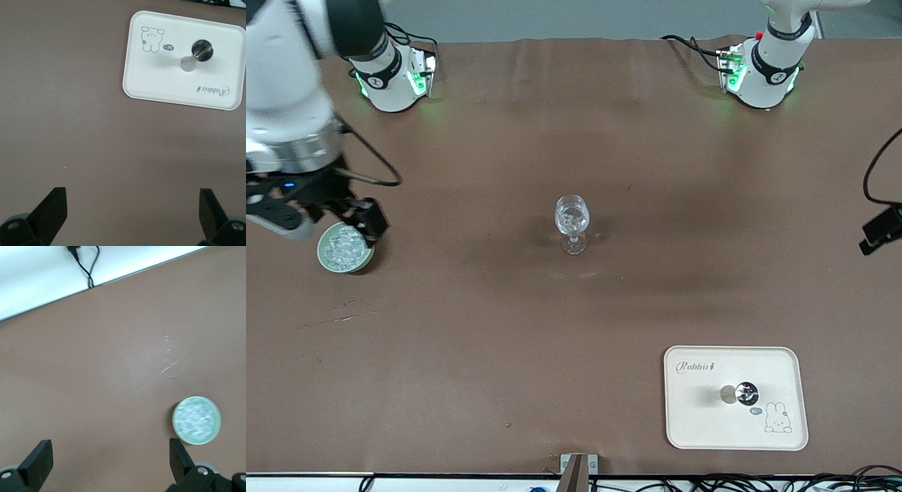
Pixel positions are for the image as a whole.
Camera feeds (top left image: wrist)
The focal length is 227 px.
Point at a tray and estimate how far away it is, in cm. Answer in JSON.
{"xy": [151, 79], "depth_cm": 57.3}
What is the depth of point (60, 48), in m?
0.557
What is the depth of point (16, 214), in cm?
54.9
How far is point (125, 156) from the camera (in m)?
0.571
